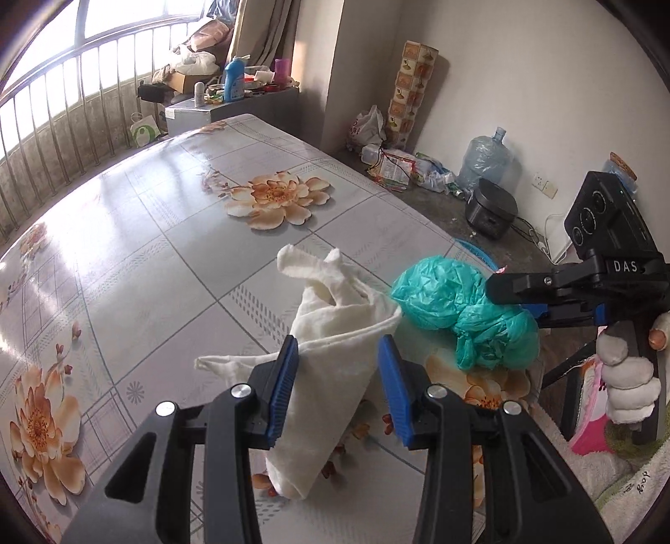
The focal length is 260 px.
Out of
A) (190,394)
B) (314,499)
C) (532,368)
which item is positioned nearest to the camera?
(314,499)

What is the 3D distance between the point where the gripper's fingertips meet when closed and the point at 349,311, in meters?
0.025

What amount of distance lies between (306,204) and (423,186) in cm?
123.7

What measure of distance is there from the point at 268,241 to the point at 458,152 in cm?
165.3

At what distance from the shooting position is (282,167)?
0.948ft

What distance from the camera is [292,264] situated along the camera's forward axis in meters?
0.169

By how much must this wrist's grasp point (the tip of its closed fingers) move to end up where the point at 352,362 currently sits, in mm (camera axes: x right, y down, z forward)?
(9, 8, 1)

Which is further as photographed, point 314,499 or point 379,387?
point 379,387

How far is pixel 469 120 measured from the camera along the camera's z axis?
1196 millimetres

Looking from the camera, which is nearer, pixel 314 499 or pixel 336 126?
pixel 314 499

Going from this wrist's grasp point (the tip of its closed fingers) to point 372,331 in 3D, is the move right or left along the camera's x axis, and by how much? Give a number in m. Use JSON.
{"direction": "right", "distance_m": 0.021}

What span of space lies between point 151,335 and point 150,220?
131 mm

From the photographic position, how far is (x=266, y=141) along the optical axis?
1.100ft

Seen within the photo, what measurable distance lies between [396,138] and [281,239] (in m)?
1.527

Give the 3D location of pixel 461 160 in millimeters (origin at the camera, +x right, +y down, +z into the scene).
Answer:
(822, -791, 1400)

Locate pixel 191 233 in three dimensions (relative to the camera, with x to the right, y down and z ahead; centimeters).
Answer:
(-12.7, -4.3, 20.1)

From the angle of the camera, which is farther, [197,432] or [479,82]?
[479,82]

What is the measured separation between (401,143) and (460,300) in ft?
5.320

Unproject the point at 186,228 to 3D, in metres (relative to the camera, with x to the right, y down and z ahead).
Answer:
(-0.135, -0.049, 0.204)

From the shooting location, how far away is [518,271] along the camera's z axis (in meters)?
0.997

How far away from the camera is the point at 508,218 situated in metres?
0.969

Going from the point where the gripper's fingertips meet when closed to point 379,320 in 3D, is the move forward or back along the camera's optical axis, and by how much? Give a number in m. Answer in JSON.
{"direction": "forward", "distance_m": 0.022}

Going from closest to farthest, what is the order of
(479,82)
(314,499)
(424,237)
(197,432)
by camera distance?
(197,432), (314,499), (424,237), (479,82)

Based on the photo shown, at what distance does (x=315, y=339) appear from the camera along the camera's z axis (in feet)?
0.447

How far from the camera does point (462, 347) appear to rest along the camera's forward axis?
5.91 inches

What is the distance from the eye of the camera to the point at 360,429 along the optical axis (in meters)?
0.128

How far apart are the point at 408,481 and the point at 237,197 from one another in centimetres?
27.6
